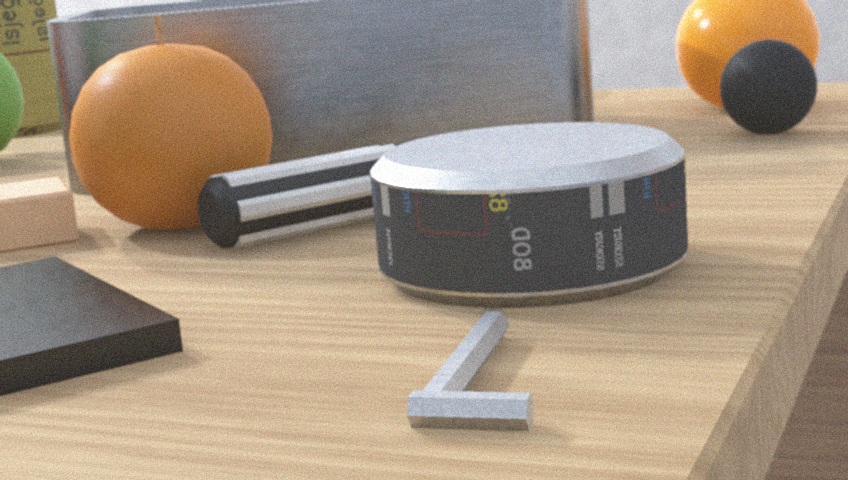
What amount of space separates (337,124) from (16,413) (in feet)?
0.917

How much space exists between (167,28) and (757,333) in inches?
12.21

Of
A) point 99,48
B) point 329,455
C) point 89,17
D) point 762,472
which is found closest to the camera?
point 329,455

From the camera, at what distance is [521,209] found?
0.316 metres

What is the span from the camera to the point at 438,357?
0.293 m

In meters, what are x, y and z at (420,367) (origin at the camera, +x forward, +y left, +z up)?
(0.287, 0.001, -0.028)

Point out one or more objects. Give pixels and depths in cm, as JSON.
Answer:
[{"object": "hex key", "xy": [456, 378], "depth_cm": 26.1}, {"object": "ball", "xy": [768, 87], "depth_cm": 53.0}]

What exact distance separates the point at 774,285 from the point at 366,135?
248mm

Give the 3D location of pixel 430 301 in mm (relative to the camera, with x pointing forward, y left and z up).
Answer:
(338, -2, -16)

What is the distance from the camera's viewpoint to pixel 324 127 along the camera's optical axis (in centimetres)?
53.9

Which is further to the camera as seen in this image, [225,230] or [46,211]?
[46,211]

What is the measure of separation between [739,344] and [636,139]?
0.268 ft

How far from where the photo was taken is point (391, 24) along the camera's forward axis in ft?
1.751

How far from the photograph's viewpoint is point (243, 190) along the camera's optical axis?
1.339 ft

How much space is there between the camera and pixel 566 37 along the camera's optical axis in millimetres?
547

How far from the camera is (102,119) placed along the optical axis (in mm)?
425

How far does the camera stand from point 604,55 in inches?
137.36
